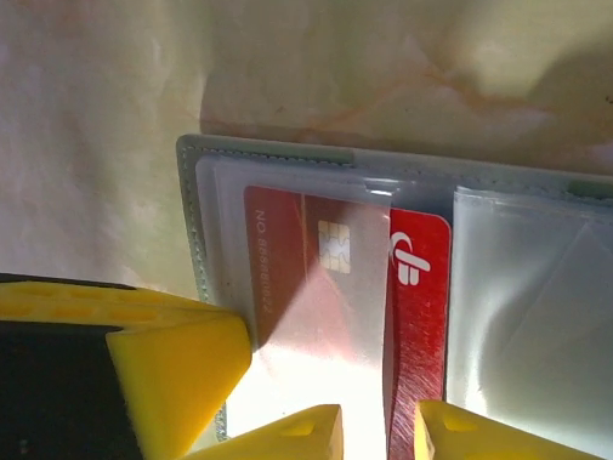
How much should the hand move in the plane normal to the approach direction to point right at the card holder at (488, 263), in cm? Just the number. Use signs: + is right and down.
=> 2.0, -3.2
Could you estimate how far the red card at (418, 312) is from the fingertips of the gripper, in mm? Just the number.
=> 23
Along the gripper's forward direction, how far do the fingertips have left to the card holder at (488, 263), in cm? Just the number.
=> 0.7
